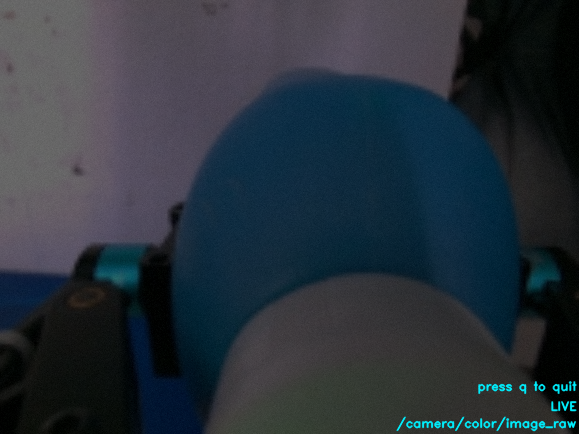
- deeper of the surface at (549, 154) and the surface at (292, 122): the surface at (549, 154)
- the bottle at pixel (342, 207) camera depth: 0.077 m
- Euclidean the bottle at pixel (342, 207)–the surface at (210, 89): 0.210 m
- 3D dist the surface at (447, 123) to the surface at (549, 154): 0.346 m
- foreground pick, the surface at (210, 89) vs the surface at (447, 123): the surface at (447, 123)
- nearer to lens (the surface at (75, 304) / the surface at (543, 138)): the surface at (75, 304)
